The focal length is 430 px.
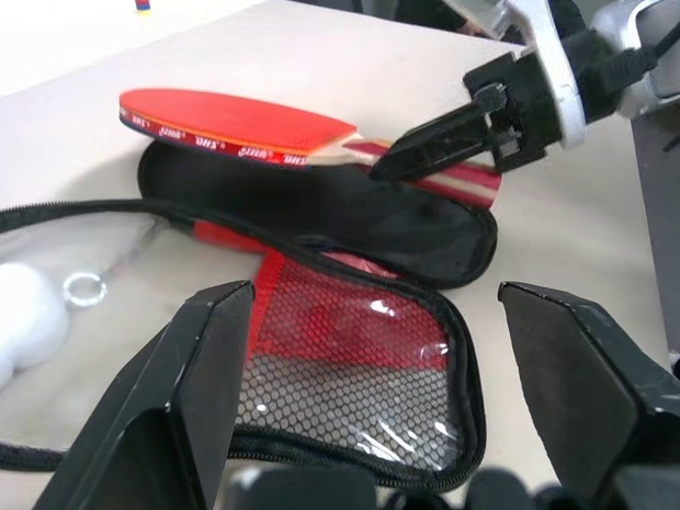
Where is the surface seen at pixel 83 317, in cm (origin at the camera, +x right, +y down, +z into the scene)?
(-13.7, 3.3, 22.9)

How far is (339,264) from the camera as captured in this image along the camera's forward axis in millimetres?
248

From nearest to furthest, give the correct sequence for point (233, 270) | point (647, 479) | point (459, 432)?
point (647, 479) → point (459, 432) → point (233, 270)

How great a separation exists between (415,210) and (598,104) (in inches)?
5.12

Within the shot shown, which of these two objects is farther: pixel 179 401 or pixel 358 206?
pixel 358 206

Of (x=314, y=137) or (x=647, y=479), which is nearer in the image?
(x=647, y=479)

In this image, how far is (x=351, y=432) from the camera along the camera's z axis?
0.182 meters

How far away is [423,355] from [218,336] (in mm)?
165

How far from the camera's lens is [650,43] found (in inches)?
8.10

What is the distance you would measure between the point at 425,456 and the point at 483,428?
0.097 ft

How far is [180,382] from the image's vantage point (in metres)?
0.061

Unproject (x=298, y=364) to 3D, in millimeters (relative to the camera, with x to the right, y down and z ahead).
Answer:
(-19, 51, 198)

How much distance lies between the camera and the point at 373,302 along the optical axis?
240 millimetres

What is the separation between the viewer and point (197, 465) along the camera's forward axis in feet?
0.211

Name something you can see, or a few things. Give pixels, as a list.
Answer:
- fine honeycomb mesh panel (355, 372)

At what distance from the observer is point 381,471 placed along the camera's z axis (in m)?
0.166

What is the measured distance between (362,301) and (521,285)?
14.6 cm

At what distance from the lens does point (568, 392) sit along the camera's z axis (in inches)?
2.89
